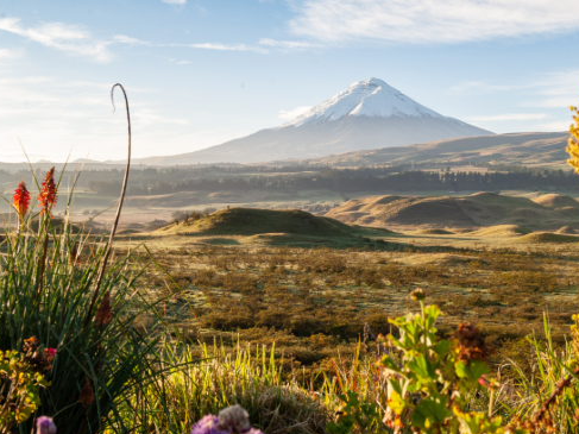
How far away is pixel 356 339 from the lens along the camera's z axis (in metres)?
13.5

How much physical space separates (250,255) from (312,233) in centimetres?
1836

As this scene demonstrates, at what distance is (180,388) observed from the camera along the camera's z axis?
10.9ft

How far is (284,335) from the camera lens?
1369 cm

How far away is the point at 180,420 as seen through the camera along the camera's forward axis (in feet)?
10.1

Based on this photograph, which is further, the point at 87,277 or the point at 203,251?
the point at 203,251

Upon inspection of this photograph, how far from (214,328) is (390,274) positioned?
1169 cm

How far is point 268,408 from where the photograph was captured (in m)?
3.28

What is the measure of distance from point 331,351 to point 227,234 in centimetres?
3365

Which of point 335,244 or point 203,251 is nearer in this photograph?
point 203,251

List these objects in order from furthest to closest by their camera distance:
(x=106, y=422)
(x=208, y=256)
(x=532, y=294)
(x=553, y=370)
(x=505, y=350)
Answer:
(x=208, y=256)
(x=532, y=294)
(x=505, y=350)
(x=553, y=370)
(x=106, y=422)

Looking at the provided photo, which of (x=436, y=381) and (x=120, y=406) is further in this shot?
(x=120, y=406)

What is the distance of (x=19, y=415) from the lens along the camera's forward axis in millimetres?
1645

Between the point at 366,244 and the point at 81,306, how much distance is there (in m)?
38.1

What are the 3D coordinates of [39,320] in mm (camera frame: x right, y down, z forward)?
(-1202, 499, 2290)

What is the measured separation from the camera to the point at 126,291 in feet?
8.90

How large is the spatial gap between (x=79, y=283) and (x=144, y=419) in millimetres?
808

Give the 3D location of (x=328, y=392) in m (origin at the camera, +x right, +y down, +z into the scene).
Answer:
(0.28, 1.29, 3.60)

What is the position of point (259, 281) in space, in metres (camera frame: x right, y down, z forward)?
(-1.37, 2.92, 21.97)

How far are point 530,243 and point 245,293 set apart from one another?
1238 inches

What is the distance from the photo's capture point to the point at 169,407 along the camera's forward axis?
10.3 feet

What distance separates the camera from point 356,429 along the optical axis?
2924mm

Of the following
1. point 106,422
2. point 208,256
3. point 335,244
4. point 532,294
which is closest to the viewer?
point 106,422
